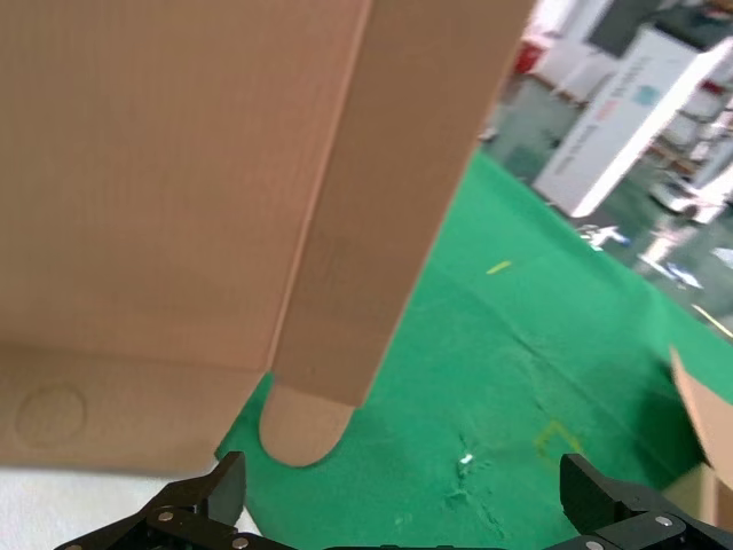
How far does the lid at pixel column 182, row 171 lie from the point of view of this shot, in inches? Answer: It's 6.1 inches away.
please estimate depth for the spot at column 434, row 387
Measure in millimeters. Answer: Its depth is about 298 millimeters.
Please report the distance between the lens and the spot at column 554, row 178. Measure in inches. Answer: 90.1 inches, roughly.
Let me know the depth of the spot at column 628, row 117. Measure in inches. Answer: Depth: 78.8 inches.
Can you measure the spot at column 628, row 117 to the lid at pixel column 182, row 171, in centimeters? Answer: Just about 232.3 centimeters.
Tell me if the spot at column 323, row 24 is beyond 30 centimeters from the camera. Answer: nope
